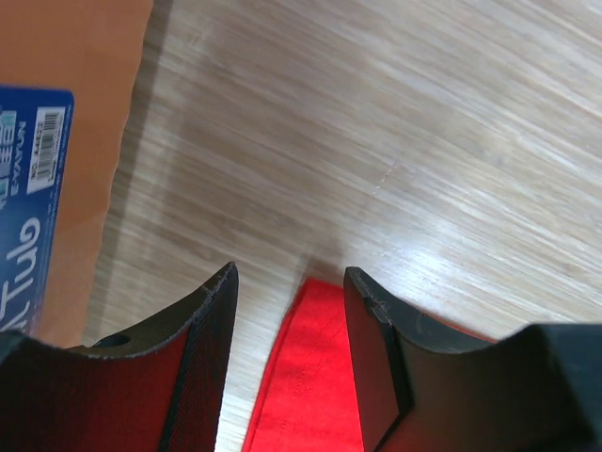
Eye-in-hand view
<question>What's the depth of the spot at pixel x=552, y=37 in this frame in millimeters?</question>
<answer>138 millimetres</answer>
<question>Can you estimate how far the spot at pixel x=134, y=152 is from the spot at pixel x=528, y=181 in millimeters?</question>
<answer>164 millimetres</answer>
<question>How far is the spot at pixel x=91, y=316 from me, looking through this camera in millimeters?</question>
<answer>173 millimetres</answer>
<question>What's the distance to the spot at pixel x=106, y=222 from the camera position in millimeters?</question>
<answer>160 millimetres</answer>
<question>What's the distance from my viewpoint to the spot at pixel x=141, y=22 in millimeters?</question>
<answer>121 millimetres</answer>
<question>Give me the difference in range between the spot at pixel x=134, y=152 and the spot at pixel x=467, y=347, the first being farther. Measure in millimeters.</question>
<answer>84 millimetres</answer>
